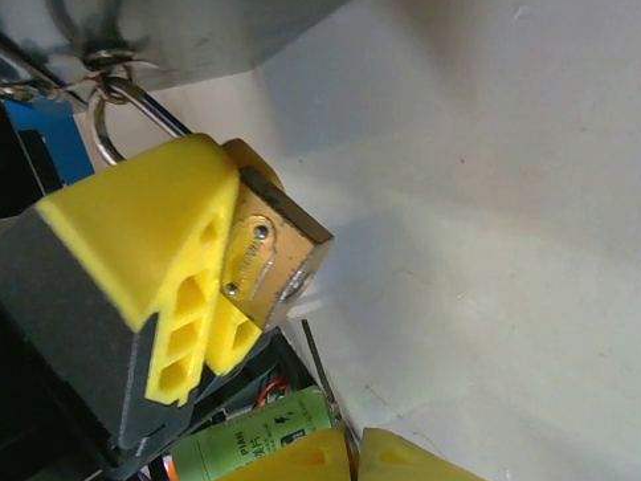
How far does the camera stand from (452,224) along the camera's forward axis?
0.117 m

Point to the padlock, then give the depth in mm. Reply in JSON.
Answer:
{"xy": [274, 252], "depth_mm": 115}

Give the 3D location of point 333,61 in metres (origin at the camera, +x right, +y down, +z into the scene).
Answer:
(0.004, -0.052, 0.155)

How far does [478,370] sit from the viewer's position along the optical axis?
126 millimetres

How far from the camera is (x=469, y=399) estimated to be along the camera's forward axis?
0.136 meters

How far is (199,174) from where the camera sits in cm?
11.1

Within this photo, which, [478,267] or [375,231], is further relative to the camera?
[375,231]

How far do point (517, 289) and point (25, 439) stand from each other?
4.86 inches

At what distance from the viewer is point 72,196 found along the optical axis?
0.110 metres

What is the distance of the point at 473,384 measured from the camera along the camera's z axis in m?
0.131

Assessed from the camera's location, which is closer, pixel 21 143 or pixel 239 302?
pixel 239 302

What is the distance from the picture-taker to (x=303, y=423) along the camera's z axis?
1.116 feet

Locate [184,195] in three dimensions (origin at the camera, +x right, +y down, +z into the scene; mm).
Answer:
(-28, -9, 109)

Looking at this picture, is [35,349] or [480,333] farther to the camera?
[35,349]

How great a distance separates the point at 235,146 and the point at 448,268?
5.8 cm

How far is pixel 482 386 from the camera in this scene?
0.126m

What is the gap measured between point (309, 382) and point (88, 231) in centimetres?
31.1

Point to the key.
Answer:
(322, 383)
